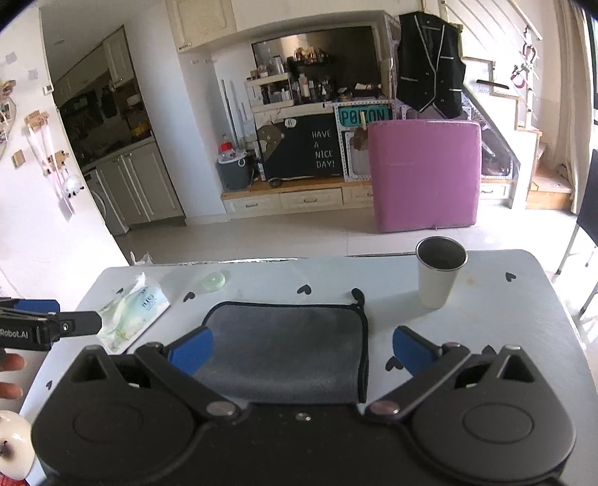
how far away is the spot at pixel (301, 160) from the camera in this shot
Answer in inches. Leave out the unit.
79.3
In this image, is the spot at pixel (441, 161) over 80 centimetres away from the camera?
Yes.
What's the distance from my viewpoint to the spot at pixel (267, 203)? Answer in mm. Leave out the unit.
2204
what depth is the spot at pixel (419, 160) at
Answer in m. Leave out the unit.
1.552
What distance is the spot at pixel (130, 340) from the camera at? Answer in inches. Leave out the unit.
18.9
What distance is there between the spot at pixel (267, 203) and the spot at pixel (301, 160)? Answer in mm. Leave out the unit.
449
